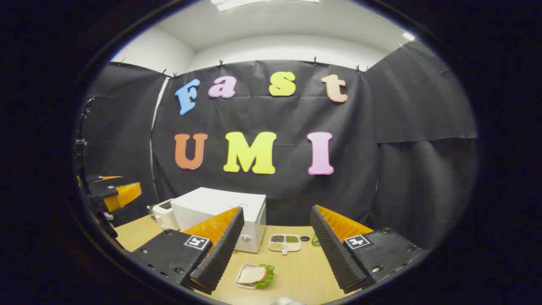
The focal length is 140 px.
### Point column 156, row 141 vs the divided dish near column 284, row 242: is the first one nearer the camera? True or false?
false

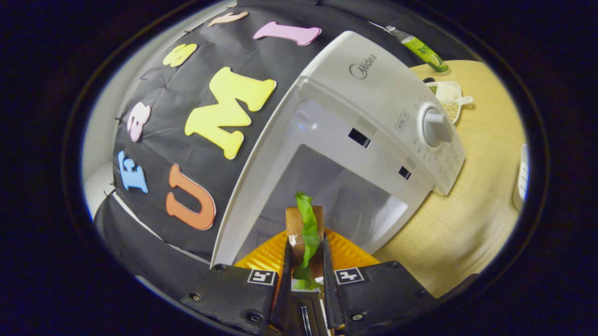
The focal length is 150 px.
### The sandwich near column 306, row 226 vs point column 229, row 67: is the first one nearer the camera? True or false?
true

